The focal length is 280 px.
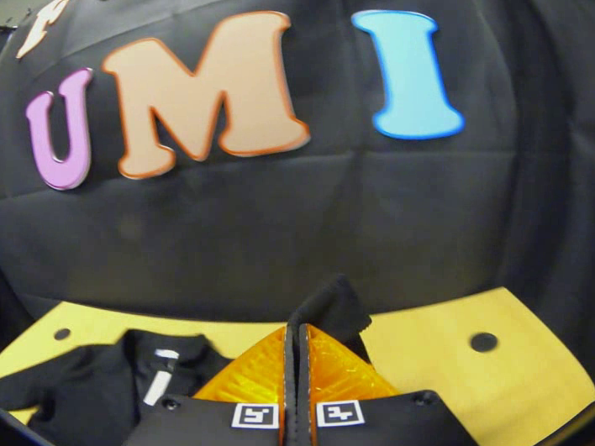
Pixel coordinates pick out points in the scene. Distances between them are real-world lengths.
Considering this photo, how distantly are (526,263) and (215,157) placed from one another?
2.755 ft

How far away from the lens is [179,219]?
0.48 metres

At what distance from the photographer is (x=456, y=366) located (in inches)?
11.58

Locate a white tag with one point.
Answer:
(160, 383)

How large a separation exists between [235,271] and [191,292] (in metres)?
0.11

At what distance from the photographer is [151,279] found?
49.7 centimetres

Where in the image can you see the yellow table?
(514, 390)

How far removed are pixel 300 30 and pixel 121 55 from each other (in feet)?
1.17

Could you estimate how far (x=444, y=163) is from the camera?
48.3 centimetres

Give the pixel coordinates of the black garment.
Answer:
(94,394)

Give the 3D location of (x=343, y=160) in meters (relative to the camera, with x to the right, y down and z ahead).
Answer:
(0.082, -0.128, 0.479)

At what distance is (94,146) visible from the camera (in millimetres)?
420

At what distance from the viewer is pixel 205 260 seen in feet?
1.65

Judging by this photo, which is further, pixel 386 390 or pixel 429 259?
pixel 429 259

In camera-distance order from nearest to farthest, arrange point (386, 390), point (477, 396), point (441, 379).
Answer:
point (386, 390) → point (477, 396) → point (441, 379)

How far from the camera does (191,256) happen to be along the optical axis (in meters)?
0.50

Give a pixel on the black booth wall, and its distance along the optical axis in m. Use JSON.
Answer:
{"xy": [296, 229], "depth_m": 0.510}

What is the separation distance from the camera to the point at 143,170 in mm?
451

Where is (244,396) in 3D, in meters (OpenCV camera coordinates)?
(-0.017, 0.064, 0.073)

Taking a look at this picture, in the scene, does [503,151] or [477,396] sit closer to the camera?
[477,396]

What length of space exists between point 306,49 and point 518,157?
54.1 cm
